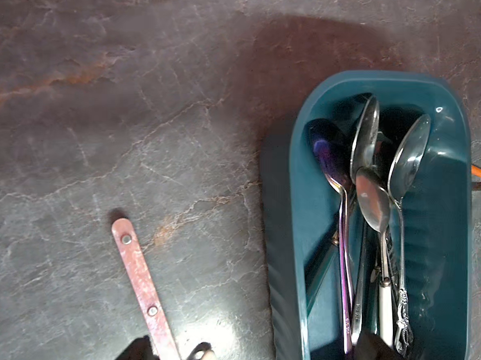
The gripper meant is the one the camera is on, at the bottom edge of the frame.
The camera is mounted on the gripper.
Question: Sideways, where's the spoon located at (325, 136) compared to the fingertips?
Answer: right by 5.6 centimetres

Question: Given the gripper's current pointing direction, how far ahead of the fingertips is the spoon located at (325, 136)?
Answer: 15.4 centimetres

Question: In the gripper frame, how far must I translate up or down so I'm aligned with the spoon located at (325, 136)?
Answer: up by 2.6 centimetres

